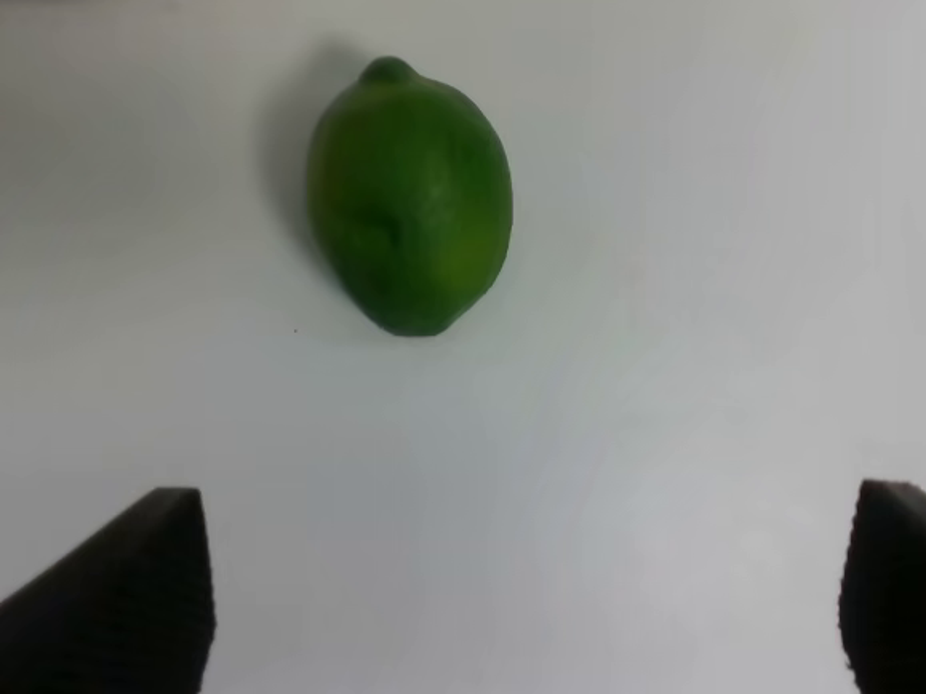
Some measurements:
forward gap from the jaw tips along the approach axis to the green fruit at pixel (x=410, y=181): 0.181 m
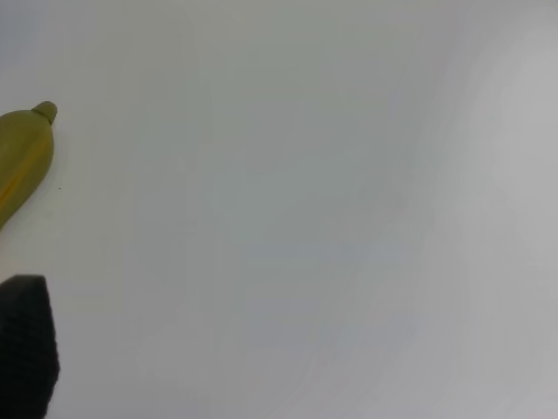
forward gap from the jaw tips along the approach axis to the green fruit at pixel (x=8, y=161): 0.329 m
